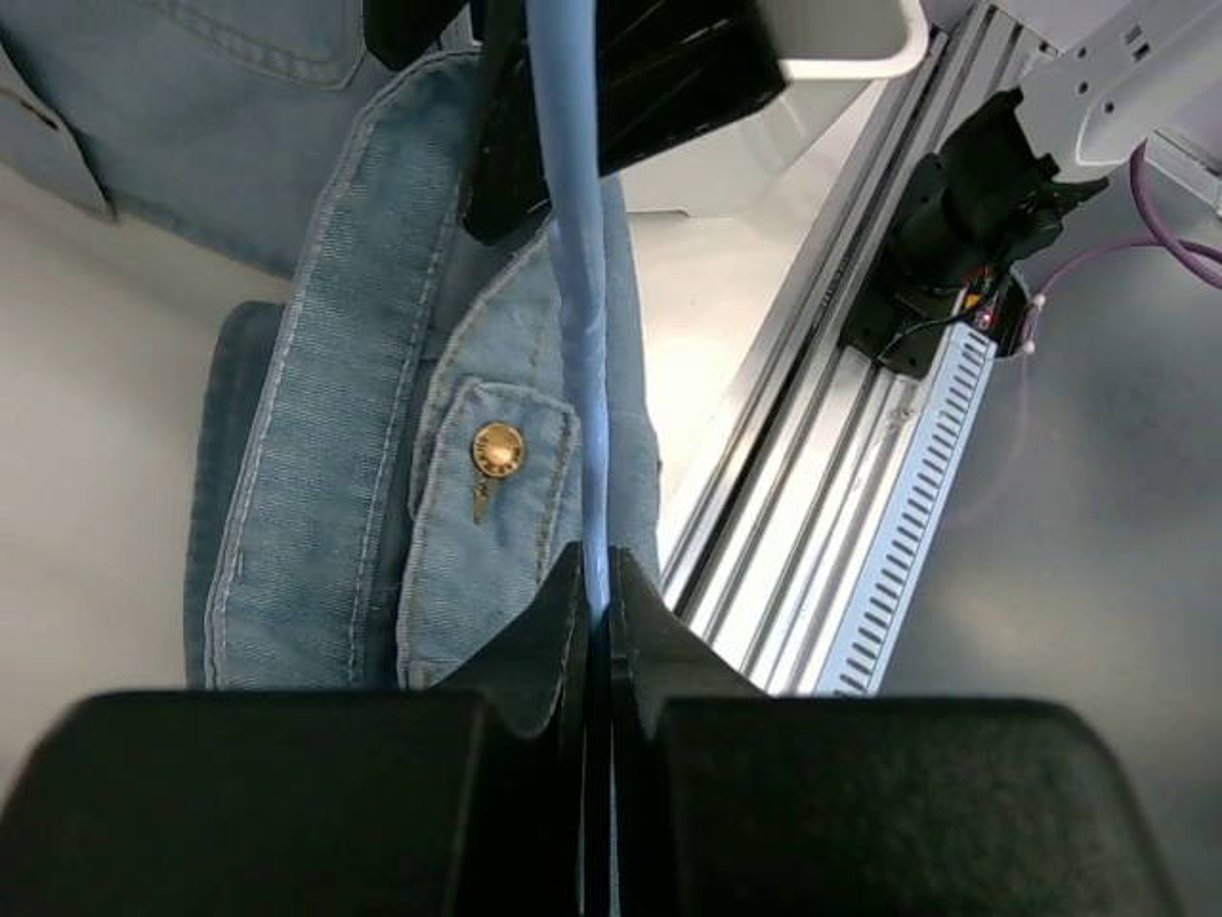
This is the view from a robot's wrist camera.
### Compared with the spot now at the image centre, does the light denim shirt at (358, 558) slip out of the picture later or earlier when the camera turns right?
earlier

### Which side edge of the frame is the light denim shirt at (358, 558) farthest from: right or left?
right

